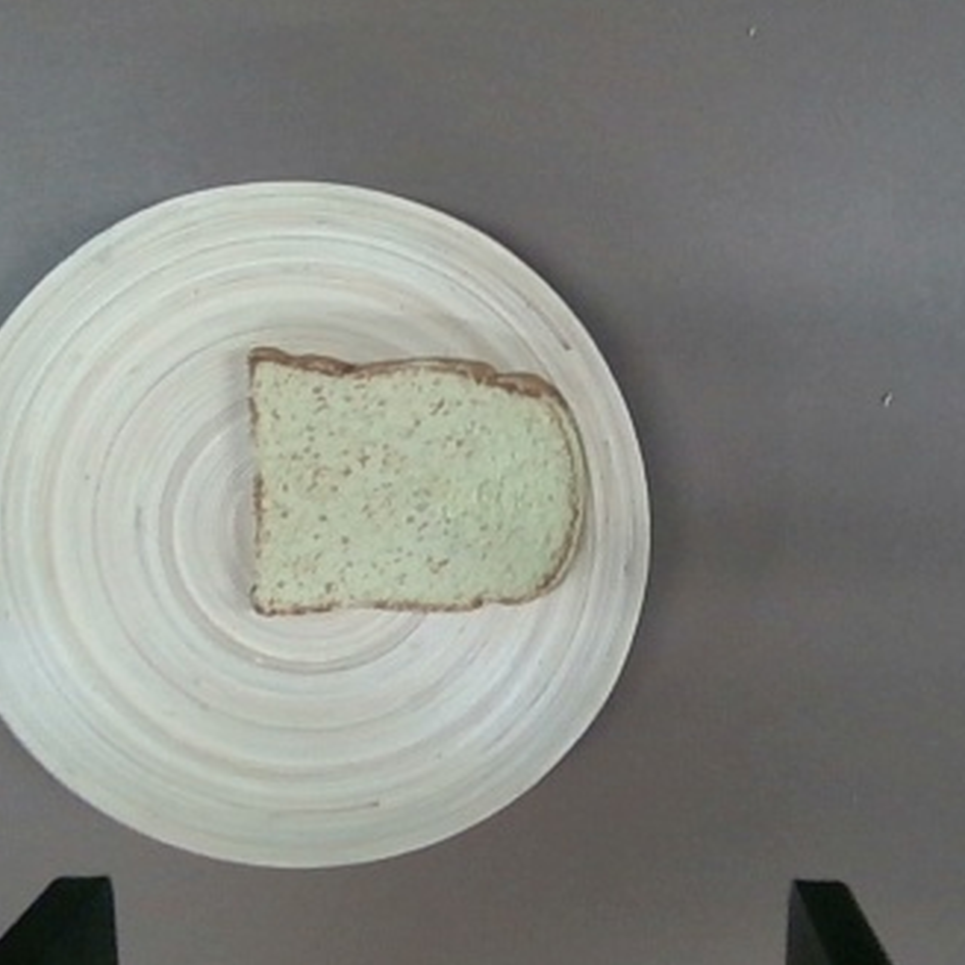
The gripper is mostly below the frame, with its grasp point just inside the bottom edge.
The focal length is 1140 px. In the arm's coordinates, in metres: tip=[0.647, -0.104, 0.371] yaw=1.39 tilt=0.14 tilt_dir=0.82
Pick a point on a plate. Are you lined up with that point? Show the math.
Plate: at (107, 536)
Spot straight below the gripper: (410, 534)
Gap right in the image: about -0.133 m
Gap up in the image: about 0.001 m
Image right, in the arm's axes = (cos(yaw), sin(yaw)) = (cos(1.39), sin(1.39)) = (0.180, 0.984)
Image up, in the arm's axes = (-sin(yaw), cos(yaw)) = (-0.984, 0.180)
Move = gap right * image right + gap up * image up = -0.133 * (0.180, 0.984) + 0.001 * (-0.984, 0.180) = (-0.025, -0.131) m
Goal = tip + move = (0.647, -0.104) + (-0.025, -0.131) = (0.622, -0.235) m
Length of the move = sqrt((-0.025)^2 + (-0.131)^2) = 0.133 m
Lined up (within 0.02 m)? 0.133 >= 0.02, so no
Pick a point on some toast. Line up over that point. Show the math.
Toast: at (413, 483)
Spot straight below the gripper: (410, 534)
Gap right in the image: about 0.002 m
Gap up in the image: about 0.023 m
Image right, in the arm's axes = (cos(yaw), sin(yaw)) = (cos(1.39), sin(1.39)) = (0.180, 0.984)
Image up, in the arm's axes = (-sin(yaw), cos(yaw)) = (-0.984, 0.180)
Move = gap right * image right + gap up * image up = 0.002 * (0.180, 0.984) + 0.023 * (-0.984, 0.180) = (-0.022, 0.006) m
Goal = tip + move = (0.647, -0.104) + (-0.022, 0.006) = (0.625, -0.098) m
Length of the move = sqrt((-0.022)^2 + 0.006^2) = 0.023 m
Already lined up (within 0.02 m)? 0.023 >= 0.02, so no
